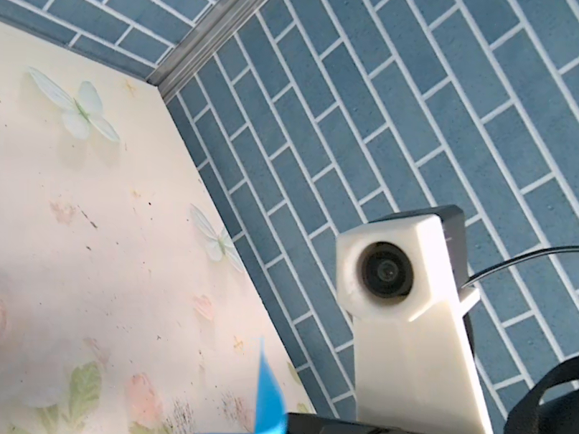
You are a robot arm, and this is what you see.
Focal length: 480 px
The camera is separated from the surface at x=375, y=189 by 26.6 inches.
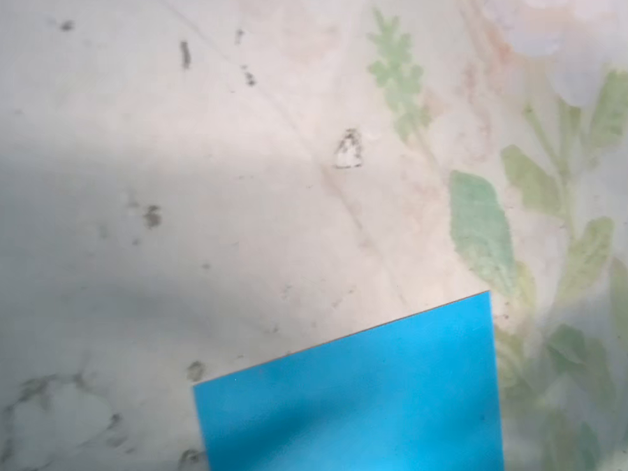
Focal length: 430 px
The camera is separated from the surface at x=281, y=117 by 4.8 inches.
